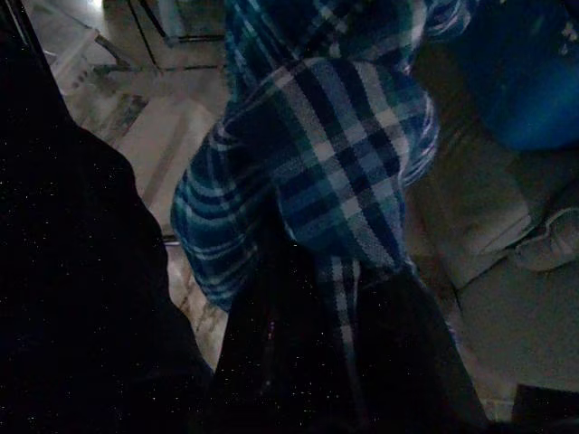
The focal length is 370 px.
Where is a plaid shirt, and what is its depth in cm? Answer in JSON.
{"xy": [320, 140], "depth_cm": 6.0}
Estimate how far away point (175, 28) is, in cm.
111.4
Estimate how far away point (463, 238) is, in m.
0.504
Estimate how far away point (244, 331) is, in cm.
5.9
